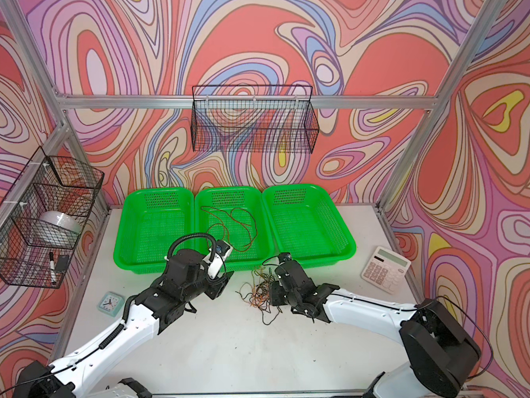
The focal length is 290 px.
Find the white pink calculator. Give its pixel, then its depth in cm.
(381, 270), 101.8 cm
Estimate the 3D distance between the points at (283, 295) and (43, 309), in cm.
68.3
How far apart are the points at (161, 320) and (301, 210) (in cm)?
83.9
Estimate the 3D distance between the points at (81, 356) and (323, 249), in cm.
88.1
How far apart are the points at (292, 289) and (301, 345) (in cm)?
25.5
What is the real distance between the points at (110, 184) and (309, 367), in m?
0.990
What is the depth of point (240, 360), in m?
0.840
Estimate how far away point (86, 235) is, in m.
1.120
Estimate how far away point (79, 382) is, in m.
0.416
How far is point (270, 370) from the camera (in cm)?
82.0
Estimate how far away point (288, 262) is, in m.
0.743
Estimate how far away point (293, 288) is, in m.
0.712
